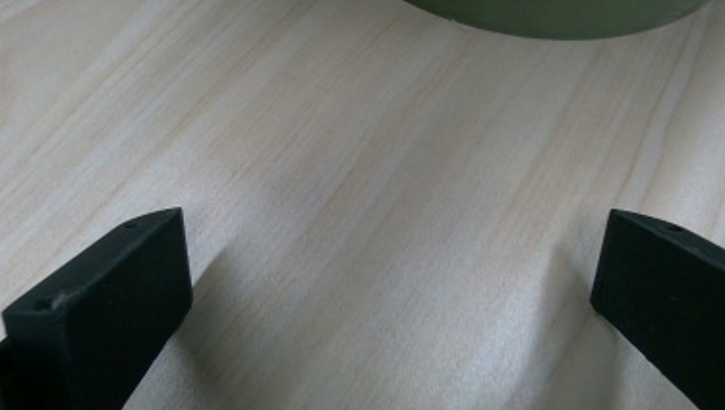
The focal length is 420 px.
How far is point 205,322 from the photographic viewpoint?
96mm

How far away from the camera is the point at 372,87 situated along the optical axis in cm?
12.2

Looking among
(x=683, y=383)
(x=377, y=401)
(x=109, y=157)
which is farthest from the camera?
(x=109, y=157)

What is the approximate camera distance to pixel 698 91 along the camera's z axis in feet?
0.408

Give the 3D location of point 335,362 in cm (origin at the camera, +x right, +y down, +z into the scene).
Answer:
(-0.6, 3.5, 9.4)

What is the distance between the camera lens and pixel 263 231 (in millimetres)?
105

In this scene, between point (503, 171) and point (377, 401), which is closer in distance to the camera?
point (377, 401)

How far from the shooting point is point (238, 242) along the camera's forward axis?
104 mm

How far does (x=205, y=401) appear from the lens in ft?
0.295

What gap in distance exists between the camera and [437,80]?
0.124m

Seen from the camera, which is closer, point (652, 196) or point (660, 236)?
point (660, 236)

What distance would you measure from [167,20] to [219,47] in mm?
22

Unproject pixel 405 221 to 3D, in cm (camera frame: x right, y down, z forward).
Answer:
(1.1, 0.4, 10.7)

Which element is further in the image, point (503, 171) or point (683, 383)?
point (503, 171)

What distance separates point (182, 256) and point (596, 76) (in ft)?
0.408

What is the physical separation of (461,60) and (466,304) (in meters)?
0.073

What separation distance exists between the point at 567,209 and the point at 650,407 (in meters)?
0.047

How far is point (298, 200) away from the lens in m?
0.108

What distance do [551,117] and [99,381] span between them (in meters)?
0.121

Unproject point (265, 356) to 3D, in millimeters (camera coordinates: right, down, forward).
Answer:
(-22, 34, 94)

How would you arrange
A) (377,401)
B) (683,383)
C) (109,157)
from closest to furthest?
(683,383), (377,401), (109,157)

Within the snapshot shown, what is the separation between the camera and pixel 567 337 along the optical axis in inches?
3.84

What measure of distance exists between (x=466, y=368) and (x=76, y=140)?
0.386ft
